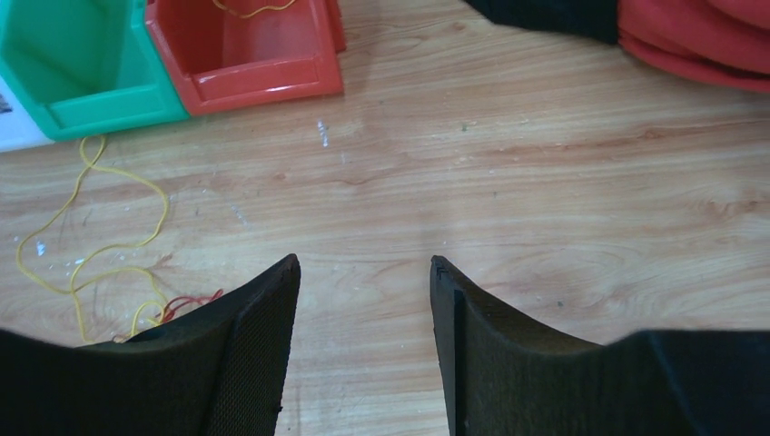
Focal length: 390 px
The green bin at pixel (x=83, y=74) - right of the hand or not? No.
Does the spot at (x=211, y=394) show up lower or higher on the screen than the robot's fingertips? Lower.
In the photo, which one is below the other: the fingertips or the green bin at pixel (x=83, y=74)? The fingertips.
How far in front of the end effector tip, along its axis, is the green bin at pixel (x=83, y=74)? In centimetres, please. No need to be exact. Around 23 centimetres.
